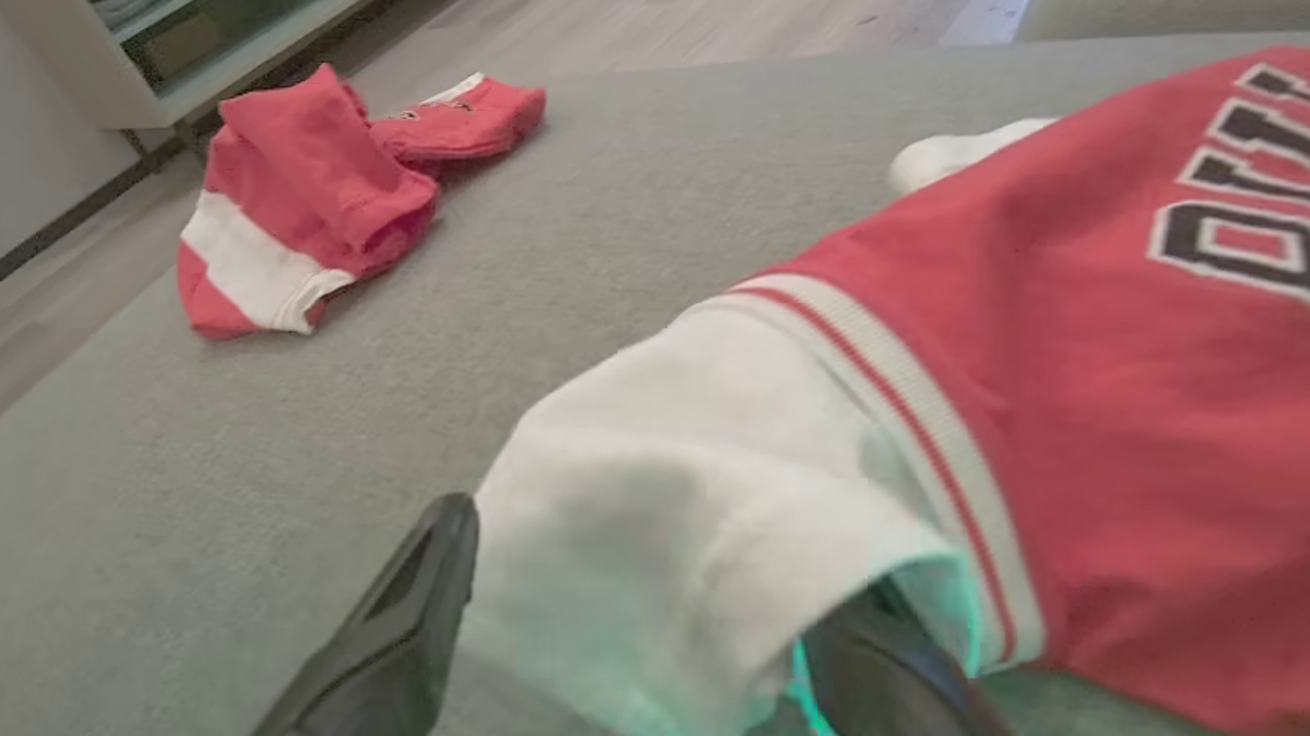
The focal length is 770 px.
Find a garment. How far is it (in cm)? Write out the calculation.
Location: (314, 208)
Endpoints: (254, 92), (407, 248)
Apparent size = sqrt((407 - 254)**2 + (248 - 92)**2) = 219 px
Physical size ~ 9.2 cm
Depth = focal length * physical size / apparent size = 770 * 9.2 / 219 = 32.3 cm
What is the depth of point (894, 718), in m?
0.07
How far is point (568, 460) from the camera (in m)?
0.11
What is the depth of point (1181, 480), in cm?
13.2
